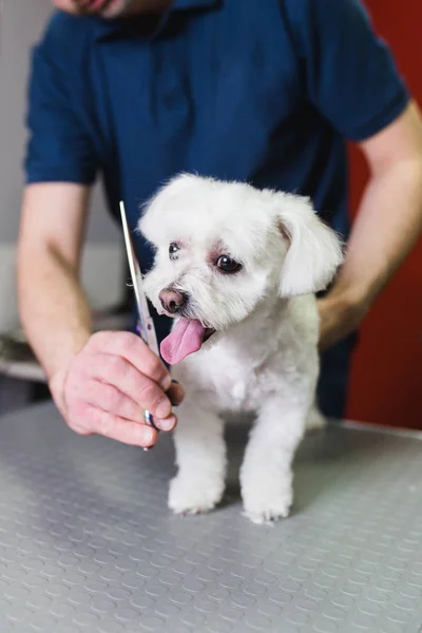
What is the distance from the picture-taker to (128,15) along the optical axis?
3.38 ft

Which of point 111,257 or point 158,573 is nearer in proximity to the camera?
point 158,573

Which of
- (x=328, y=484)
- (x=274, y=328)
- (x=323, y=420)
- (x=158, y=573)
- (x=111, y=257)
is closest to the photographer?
(x=158, y=573)

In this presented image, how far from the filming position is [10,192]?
2.26 metres

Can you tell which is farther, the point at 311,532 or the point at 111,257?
the point at 111,257

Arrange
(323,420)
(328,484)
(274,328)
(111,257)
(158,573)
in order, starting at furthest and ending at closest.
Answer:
1. (111,257)
2. (323,420)
3. (328,484)
4. (274,328)
5. (158,573)

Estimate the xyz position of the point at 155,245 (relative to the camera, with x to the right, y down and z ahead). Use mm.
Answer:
(-66, -85, 784)

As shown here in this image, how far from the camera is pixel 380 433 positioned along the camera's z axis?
1.17m

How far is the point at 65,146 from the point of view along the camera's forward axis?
1.07 m

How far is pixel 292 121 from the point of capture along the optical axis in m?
1.04

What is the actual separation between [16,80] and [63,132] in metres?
1.37

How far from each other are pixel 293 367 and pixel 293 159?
1.33 feet

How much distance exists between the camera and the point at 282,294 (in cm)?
72

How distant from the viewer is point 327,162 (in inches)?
43.9

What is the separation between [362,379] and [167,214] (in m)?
1.91

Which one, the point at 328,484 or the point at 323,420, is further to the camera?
the point at 323,420

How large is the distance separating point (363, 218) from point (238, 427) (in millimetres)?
413

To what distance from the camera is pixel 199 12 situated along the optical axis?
102 centimetres

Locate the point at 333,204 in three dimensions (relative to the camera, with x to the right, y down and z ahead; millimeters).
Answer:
(213, -195, 1131)

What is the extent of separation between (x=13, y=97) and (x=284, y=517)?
193cm

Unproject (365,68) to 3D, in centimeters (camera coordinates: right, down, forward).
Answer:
(25, -40, 105)

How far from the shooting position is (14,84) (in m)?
2.26

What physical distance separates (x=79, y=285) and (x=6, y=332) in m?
1.08
